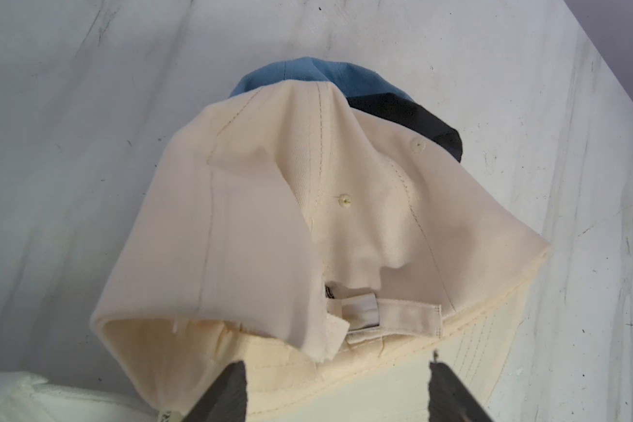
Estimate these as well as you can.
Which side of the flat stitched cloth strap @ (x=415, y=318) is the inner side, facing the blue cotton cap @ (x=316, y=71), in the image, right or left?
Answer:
Left
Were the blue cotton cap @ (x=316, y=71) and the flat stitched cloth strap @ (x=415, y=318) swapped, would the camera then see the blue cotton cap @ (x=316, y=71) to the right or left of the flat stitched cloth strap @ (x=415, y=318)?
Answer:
Right
